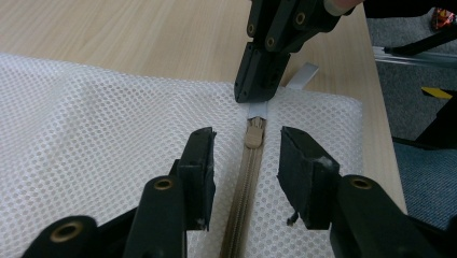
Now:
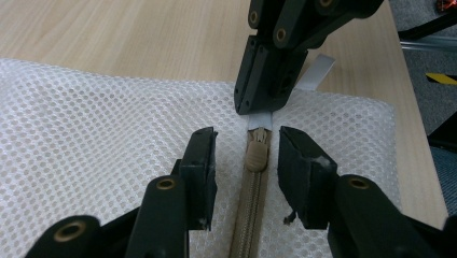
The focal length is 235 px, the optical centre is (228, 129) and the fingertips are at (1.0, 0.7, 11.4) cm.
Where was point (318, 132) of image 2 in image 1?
[302, 120]
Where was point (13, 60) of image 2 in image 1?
[66, 62]
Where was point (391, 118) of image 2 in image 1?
[360, 111]
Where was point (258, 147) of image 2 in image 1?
[255, 130]
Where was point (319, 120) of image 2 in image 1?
[303, 111]
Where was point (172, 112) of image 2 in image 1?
[190, 104]
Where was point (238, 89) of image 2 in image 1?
[238, 83]
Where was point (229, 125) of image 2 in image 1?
[233, 114]
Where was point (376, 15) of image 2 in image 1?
[355, 32]
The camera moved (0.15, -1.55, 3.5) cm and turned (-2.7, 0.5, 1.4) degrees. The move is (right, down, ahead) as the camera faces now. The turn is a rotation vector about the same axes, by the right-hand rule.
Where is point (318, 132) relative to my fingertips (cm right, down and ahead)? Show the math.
In image 1: (302, 120)
Lens distortion: small
Without the rotation = (302, 120) rotated by (2.7, -0.5, -1.4) degrees = (300, 107)
Parallax in y = 107 - 132 = -25 px
Pixels from centre = 107 - 129 = -22 px
Depth = (focal length * move down - pixels from centre * move ahead) / parallax = (235 * (-1.55) - (-22) * 3.5) / (-25) = (-364.25 - (-77)) / (-25) = -287.25 / (-25) = 11.5 cm
Right of the camera = (x - centre x) * depth / focal length = (318 - 228) * 11.5 / 235 = 4.4 cm
Down from the camera = (y - centre y) * depth / focal length = (132 - 129) * 11.5 / 235 = 0.1 cm
From the fingertips = (right, down, depth) - fingertips = (4.4, 0.1, 11.5) - (1.0, 0.7, 11.4) = (3.4, -0.6, 0.1) cm
Is that point where the fingertips would close? maybe
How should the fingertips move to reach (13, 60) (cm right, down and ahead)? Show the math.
In image 1: (66, 62)
Lens distortion: small
Without the rotation = (66, 62) rotated by (2.7, -0.5, -1.4) degrees = (59, 54)
Parallax in x = 59 - 13 = 46 px
Pixels from centre = 59 - 228 = -169 px
Depth = (focal length * move right - pixels from centre * move ahead) / parallax = (235 * 0.15 - (-169) * 3.5) / 46 = (35.25 - (-591.5)) / 46 = 626.75 / 46 = 13.6 cm
Right of the camera ≈ -12.6 cm
Down from the camera ≈ -4.0 cm
From the fingertips = (right, down, depth) - fingertips = (-12.6, -4.0, 13.6) - (1.0, 0.7, 11.4) = (-13.6, -4.7, 2.2) cm
Is that point where the fingertips would close? no
